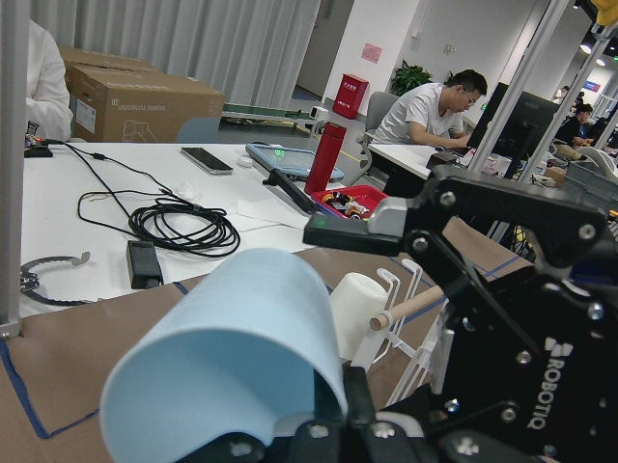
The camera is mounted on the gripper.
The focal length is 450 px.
Pixel (187, 315) sits 0.13 m from the camera.
The distance from the camera to pixel (389, 193) is 2.27 m.
As far as I can tell, pixel (304, 207) is 1.24 m from the camera.
Measured from the camera, pixel (251, 173) is 1.37 m away.
Relative to the camera, pixel (480, 380) sits at a depth of 0.18 m.
Comparing pixel (227, 51) with pixel (144, 159), the nearer to the camera is pixel (144, 159).
